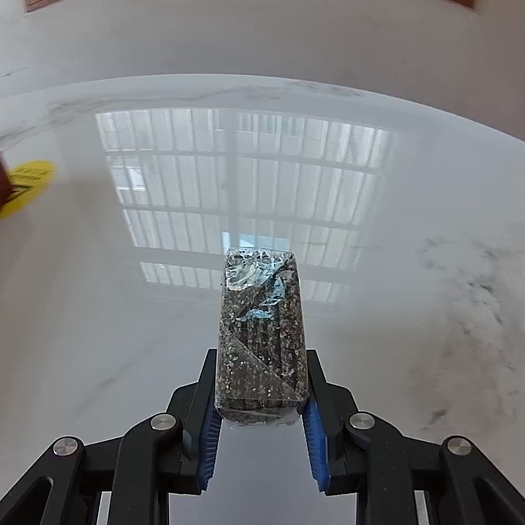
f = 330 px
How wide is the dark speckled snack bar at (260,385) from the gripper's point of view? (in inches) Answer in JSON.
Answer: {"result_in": 1.0}
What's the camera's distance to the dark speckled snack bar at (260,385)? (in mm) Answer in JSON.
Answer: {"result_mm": 90}
